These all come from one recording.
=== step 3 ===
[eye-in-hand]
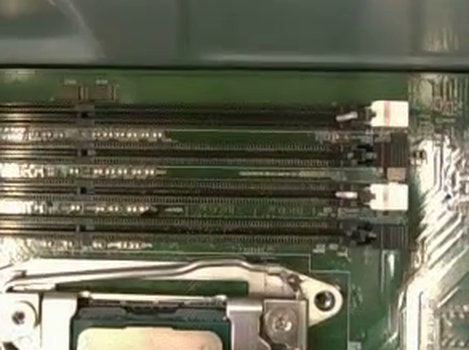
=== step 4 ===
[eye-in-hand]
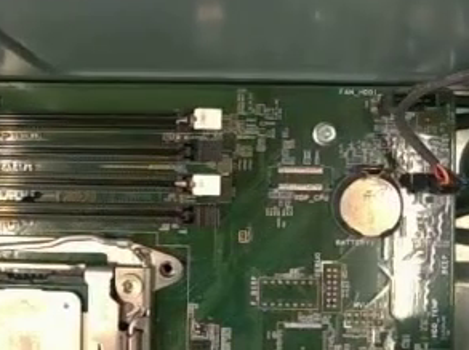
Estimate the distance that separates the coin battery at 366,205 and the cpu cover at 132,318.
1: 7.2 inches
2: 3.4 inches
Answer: 2
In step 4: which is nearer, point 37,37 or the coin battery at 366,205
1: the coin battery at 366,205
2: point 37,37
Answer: 2
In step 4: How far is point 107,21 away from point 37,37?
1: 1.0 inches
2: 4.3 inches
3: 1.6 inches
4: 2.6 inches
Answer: 1
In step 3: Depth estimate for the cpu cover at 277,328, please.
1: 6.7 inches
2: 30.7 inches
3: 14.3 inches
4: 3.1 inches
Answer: 1
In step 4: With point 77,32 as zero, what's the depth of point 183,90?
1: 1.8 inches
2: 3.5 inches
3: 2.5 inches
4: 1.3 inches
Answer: 3
